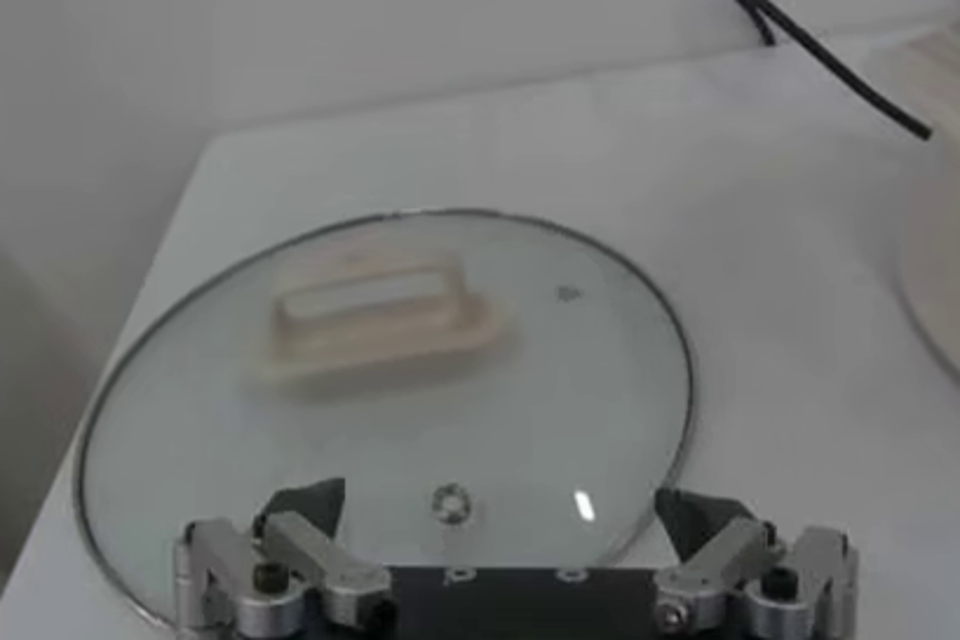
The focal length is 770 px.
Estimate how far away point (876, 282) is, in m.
0.378
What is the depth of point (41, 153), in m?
0.611
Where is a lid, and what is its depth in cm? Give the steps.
Location: (454, 392)
Edges: (80, 442), (690, 364)
Apparent span = sqrt((690 - 80)^2 + (442 - 364)^2) = 615 px
Actual span ≈ 28.0 cm
Distance = focal length * actual span / apparent span = 770 * 28.0 / 615 = 35.1 cm
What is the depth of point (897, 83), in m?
0.264
